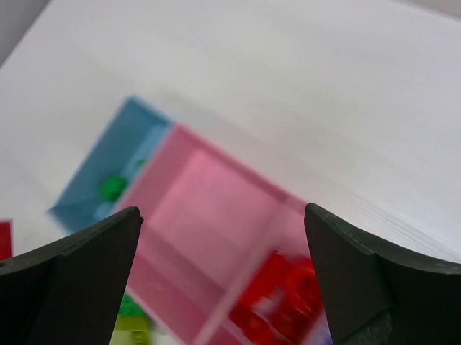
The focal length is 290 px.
In which lateral direction, left or right, does the pink tray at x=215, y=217 sit relative to the gripper? Return JSON.

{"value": "left"}

How far to go forward till I'm level with the pink tray, in inches? Return JSON.

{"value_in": 3.9}

